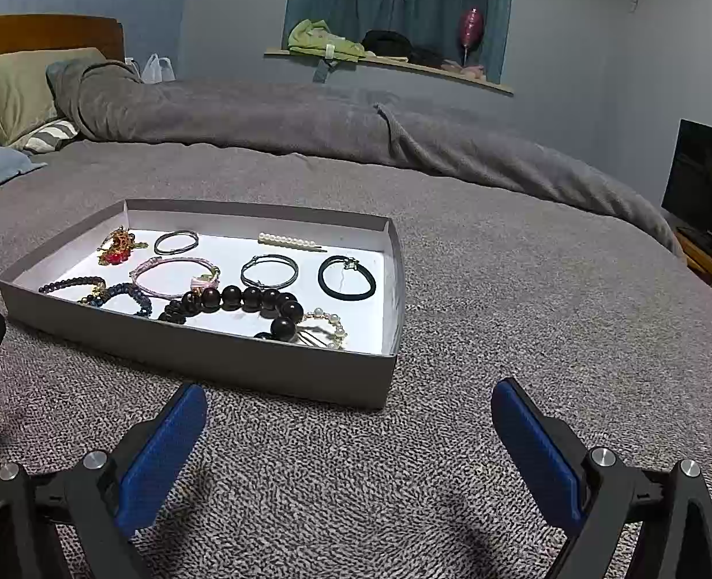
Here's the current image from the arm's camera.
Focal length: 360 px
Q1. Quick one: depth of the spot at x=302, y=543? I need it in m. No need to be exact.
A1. It's about 0.11 meters away.

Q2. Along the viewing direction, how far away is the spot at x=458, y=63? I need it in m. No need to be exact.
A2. I'd say 2.26 meters.

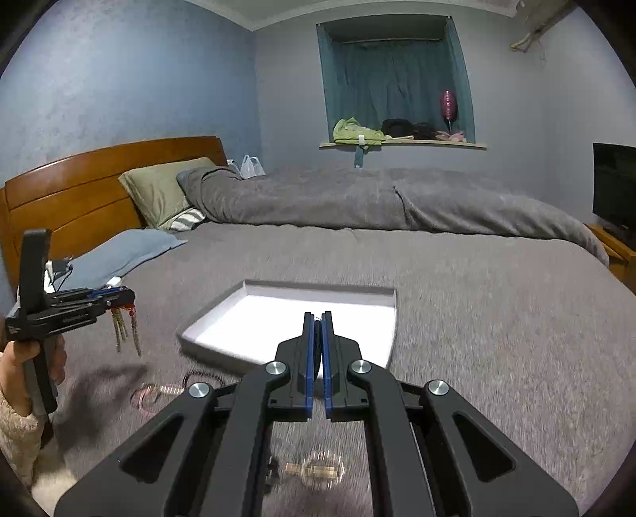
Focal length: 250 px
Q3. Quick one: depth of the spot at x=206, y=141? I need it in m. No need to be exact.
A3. It's about 1.59 meters away.

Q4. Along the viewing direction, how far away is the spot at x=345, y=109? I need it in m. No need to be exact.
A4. I'd say 2.26 meters.

